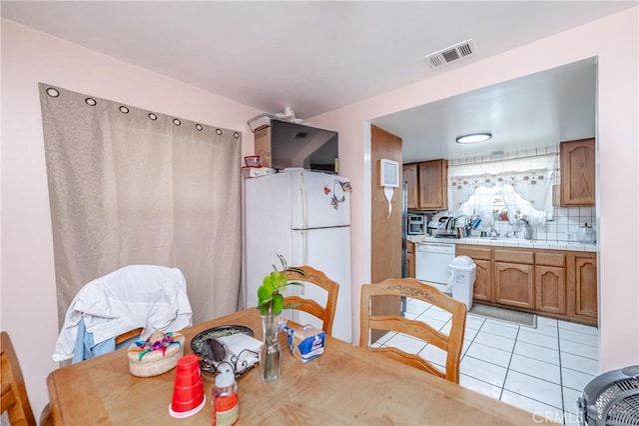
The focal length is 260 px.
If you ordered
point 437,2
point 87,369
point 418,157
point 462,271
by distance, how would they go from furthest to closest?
point 418,157 → point 462,271 → point 437,2 → point 87,369

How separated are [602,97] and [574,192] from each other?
8.01ft

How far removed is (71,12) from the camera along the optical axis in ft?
4.35

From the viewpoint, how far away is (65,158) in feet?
5.07

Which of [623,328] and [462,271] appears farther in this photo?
[462,271]

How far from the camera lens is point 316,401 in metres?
0.78

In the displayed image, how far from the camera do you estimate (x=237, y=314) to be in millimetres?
1463

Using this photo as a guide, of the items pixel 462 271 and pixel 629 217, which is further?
pixel 462 271

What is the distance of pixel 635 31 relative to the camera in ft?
4.28

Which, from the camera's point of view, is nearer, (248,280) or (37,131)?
(37,131)

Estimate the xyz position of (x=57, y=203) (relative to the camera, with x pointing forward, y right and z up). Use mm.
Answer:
(1516, -1526, 55)

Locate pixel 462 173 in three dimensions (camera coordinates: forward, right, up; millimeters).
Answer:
(4258, 2343, 645)

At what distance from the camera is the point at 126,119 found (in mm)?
1771

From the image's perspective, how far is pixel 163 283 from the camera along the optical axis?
1459mm

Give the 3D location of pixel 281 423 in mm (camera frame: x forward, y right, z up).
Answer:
(697, -103, -562)

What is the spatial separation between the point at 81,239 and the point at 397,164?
2763 millimetres

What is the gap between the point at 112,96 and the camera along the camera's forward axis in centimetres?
173

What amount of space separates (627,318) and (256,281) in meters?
2.35

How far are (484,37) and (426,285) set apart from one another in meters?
1.50

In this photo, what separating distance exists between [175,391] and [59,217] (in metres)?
1.44

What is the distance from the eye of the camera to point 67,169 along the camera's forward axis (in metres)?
1.55

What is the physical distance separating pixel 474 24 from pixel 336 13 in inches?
30.2

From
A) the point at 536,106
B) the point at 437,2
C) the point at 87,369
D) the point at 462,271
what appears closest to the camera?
the point at 87,369
